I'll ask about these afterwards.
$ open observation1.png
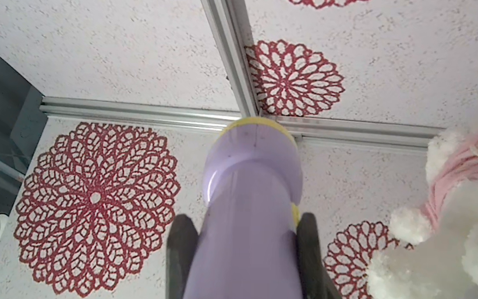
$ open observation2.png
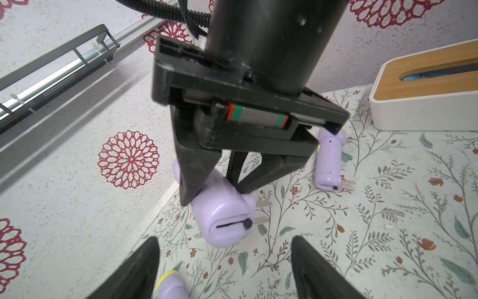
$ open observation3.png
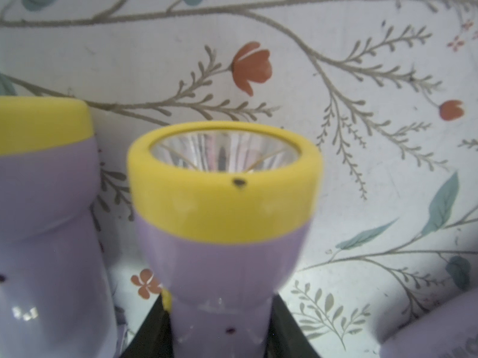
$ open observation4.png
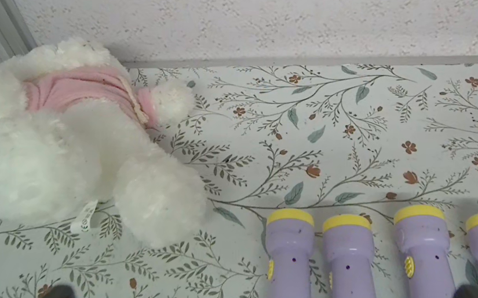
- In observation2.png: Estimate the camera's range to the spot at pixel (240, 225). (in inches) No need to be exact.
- It's roughly 5 inches from the lens.
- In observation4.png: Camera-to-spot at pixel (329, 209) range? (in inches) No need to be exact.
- Its depth is about 16 inches.
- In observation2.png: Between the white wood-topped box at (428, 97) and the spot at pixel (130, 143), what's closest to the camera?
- That's the white wood-topped box at (428, 97).
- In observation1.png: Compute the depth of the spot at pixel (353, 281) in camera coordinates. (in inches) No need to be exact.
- 26 inches from the camera.
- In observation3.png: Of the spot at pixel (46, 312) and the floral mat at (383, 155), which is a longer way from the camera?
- The floral mat at (383, 155) is farther.
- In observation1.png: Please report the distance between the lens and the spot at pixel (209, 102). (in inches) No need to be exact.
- 32 inches or so.
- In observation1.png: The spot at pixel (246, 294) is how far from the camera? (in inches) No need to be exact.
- It's roughly 4 inches from the lens.
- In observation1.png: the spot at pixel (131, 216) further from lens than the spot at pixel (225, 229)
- Yes.
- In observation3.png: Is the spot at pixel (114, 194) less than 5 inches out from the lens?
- Yes.
